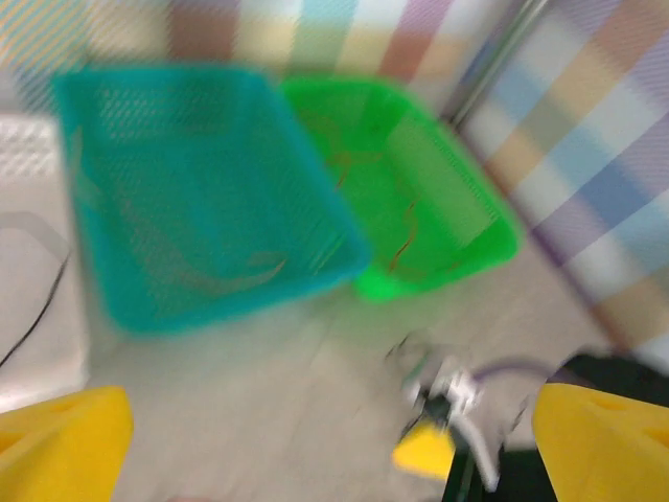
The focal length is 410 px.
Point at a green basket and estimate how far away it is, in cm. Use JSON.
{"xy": [435, 220], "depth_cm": 66.1}
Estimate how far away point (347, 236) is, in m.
0.457
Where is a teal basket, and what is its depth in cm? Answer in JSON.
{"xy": [212, 217], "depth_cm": 53.4}
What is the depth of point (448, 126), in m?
0.904
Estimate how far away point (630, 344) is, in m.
0.682
